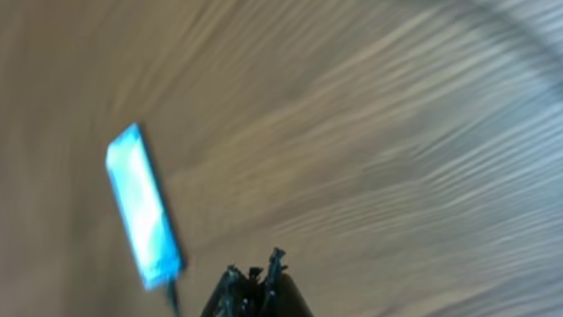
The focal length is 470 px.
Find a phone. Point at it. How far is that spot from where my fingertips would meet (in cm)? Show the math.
Where the fingertips would meet: pixel (265, 296), depth ≈ 9.5 cm
Phone: pixel (141, 205), depth ≈ 48.8 cm
Ahead = object depth − fingertip depth = 48.8 − 9.5 = 39.3 cm
Right of the fingertips ≈ -13.0 cm
Down from the fingertips ≈ 4.9 cm
Distance = √(ahead² + right² + down²) = √(39.3² + (-13.0)² + 4.9²) = 41.7 cm
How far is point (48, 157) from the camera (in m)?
0.65
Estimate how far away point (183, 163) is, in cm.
45.2
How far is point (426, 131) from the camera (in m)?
0.29
